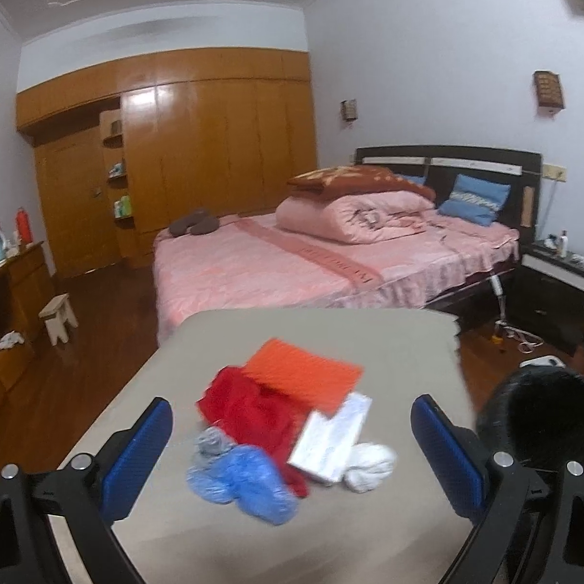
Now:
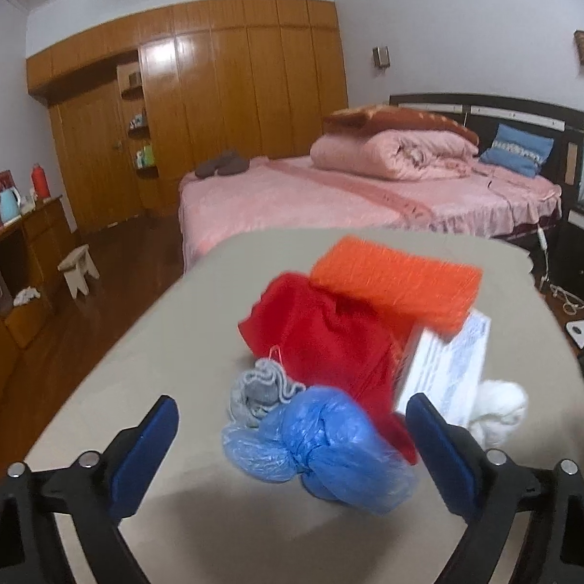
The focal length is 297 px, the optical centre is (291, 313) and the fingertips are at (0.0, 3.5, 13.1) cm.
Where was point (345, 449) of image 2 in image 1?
[257, 484]
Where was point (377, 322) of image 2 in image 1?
[285, 402]
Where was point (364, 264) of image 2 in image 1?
[278, 362]
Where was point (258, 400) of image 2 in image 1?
[208, 453]
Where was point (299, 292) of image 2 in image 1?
[236, 381]
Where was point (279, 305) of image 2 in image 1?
[223, 390]
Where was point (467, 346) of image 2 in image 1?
[346, 420]
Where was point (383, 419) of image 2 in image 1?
[283, 466]
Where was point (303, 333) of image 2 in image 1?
[238, 409]
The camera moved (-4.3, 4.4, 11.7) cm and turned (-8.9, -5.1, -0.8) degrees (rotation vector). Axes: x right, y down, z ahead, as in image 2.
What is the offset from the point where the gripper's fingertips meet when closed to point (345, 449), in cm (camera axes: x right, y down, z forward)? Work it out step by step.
Same point in image 1: (257, 484)
Lens distortion: too large to triangulate
Depth by eye ≈ 15.7 cm
Right of the camera ≈ 3.1 cm
Down from the camera ≈ 7.9 cm
Offset = (right, down, depth) - fingertips = (3.1, 7.9, 15.7) - (0.0, 3.5, 13.1) = (3.1, 4.4, 2.6) cm
Between the fingers? no
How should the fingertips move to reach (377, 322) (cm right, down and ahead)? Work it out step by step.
Same point in image 1: (285, 402)
Lens distortion: small
With the camera's turn undone = (285, 402) rotated by (8.9, 5.1, 0.8) degrees = (310, 354)
Parallax in x = 310 - 377 = -67 px
Pixels from centre = 310 - 291 = 19 px
Depth = (focal length * move right - pixels from centre * move ahead) / parallax = (297 * (-4.3) - 19 * 11.7) / (-67) = (-1277.1 - 222.3) / (-67) = -1499.4 / (-67) = 22.4 cm
Right of the camera ≈ 6.7 cm
Down from the camera ≈ 0.7 cm
Offset = (right, down, depth) - fingertips = (6.7, 0.7, 22.4) - (0.0, 3.5, 13.1) = (6.7, -2.8, 9.3) cm
Between the fingers? no
